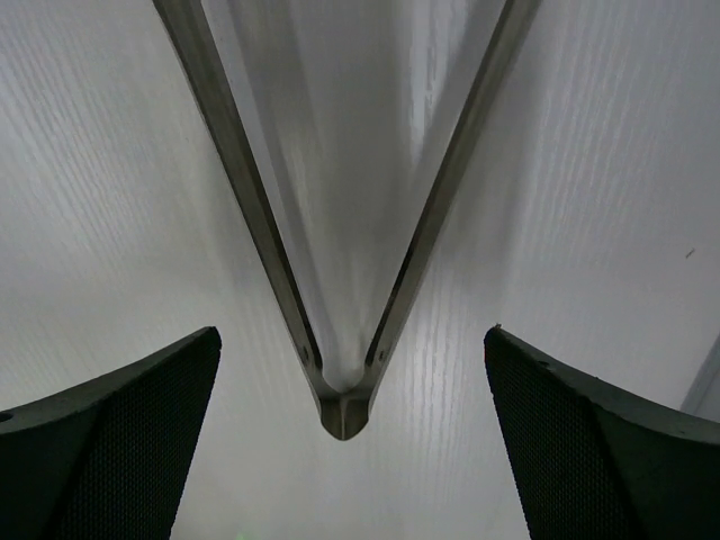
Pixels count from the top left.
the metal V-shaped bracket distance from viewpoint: 196 millimetres
